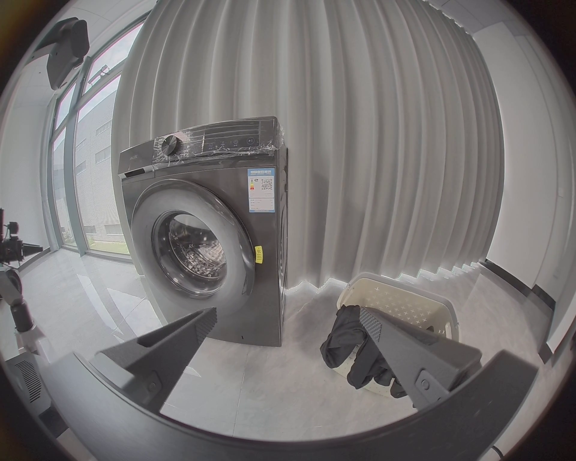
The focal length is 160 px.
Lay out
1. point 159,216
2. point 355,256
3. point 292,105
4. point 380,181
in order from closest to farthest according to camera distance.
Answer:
point 159,216 < point 292,105 < point 380,181 < point 355,256

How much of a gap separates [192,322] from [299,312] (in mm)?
844

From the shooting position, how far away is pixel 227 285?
442 millimetres

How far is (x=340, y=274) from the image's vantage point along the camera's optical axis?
1.013 m

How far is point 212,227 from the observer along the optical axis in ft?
1.283

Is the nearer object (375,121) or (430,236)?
(375,121)

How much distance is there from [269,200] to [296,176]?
0.439 meters

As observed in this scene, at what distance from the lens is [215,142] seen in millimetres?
335

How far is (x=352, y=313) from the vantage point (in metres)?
0.365

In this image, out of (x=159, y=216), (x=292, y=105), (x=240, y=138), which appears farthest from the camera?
(x=292, y=105)

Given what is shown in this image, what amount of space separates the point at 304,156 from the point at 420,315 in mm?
881

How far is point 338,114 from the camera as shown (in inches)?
26.25

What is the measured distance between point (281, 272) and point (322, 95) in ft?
2.829

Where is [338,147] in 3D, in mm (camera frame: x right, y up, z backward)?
(266, 437, -739)

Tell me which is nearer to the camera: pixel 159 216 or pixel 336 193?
pixel 159 216

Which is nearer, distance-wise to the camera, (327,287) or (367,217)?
(367,217)

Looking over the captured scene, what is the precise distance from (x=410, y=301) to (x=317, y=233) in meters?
0.572

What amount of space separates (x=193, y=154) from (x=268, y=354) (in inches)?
30.72

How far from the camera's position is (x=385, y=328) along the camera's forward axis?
0.226ft

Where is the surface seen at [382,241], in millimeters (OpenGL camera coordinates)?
(592, -71, -891)

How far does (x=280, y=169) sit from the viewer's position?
401mm

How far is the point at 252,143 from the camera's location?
1.089 feet

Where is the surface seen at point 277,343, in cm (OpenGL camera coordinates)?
(-4.3, -48.0, -57.2)
